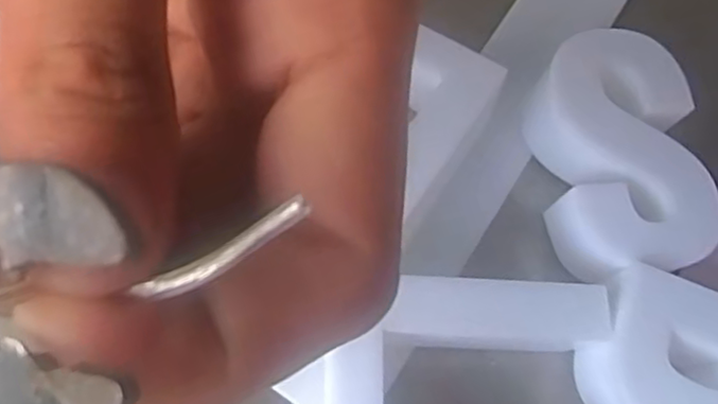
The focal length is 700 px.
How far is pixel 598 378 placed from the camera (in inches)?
11.67

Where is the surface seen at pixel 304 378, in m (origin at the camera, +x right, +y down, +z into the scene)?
(-0.024, 0.074, 0.298)

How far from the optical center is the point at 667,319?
0.28 meters

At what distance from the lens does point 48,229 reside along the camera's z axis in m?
0.06

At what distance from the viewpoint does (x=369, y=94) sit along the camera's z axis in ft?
0.28

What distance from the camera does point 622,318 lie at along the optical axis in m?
0.29

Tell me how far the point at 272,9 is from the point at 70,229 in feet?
0.13

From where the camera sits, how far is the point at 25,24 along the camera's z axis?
0.07m

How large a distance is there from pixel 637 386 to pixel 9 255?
26.7cm

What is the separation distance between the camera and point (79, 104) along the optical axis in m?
0.07

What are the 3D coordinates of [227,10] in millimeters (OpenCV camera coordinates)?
(-17, -25, 89)

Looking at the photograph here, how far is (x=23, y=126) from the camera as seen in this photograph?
0.07 m

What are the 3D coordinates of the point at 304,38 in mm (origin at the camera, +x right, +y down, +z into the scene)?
(-7, -20, 85)

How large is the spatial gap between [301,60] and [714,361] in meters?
0.26

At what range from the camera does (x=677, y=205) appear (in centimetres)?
31.0

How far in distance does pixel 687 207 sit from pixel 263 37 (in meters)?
0.27
